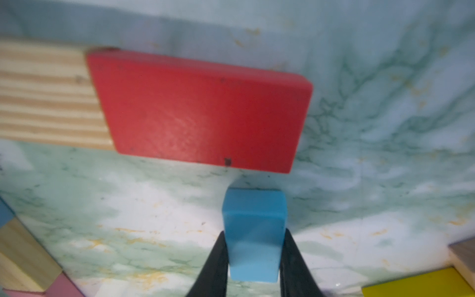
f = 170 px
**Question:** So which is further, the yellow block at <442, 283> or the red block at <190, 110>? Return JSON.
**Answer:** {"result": "yellow block"}

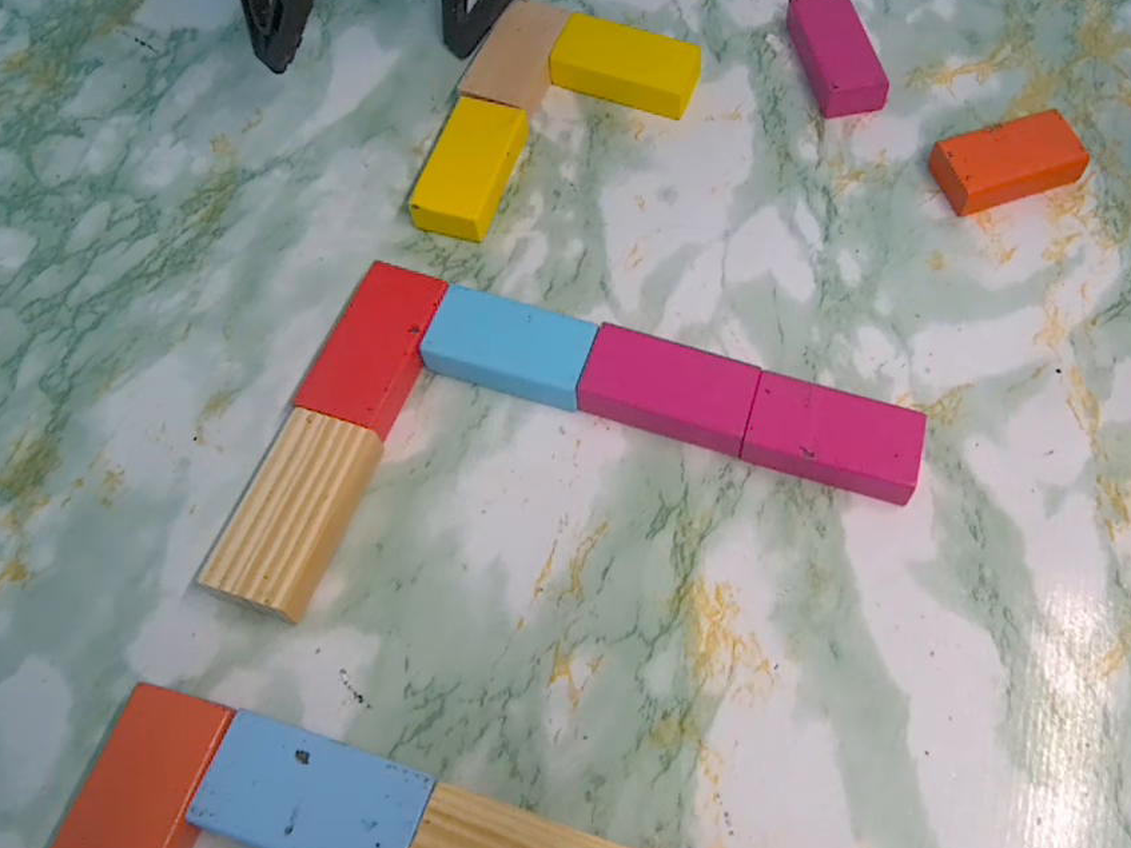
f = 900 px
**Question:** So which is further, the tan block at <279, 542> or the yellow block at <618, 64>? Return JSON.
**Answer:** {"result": "yellow block"}

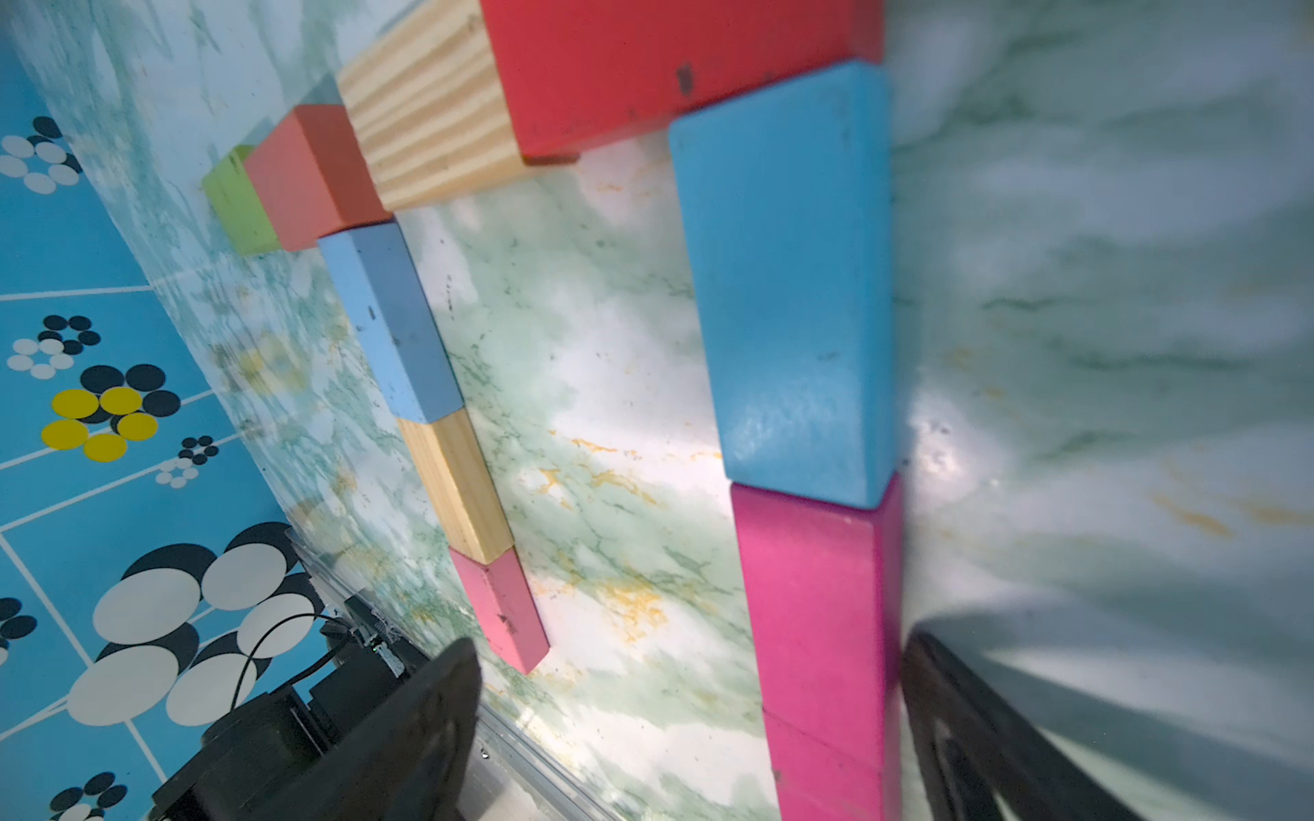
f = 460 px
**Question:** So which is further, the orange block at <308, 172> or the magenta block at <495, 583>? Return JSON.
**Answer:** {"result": "magenta block"}

